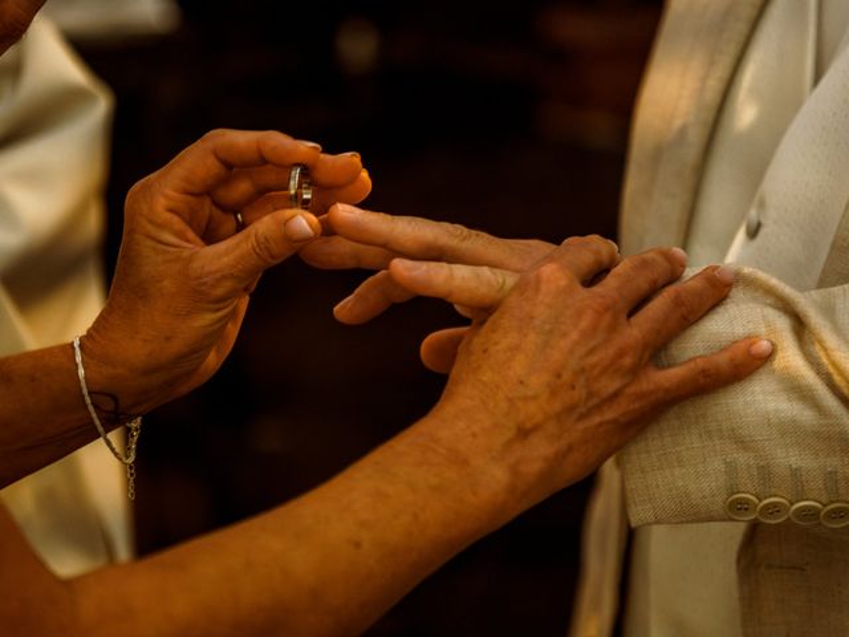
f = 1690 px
- How far into the scene is the bracelet seen at 100,426, counting from the camera?
- Around 799 millimeters
- Seen from the camera, which is farther off, the point at 69,544 or the point at 573,409?
- The point at 69,544
- how far is it the point at 69,544 to the bracelet seen at 100,426
- Around 184 millimeters
- Camera distance of the point at 153,301?
- Around 766 millimeters
- What's the range from the camera to the point at 796,142?
- Around 713 millimeters
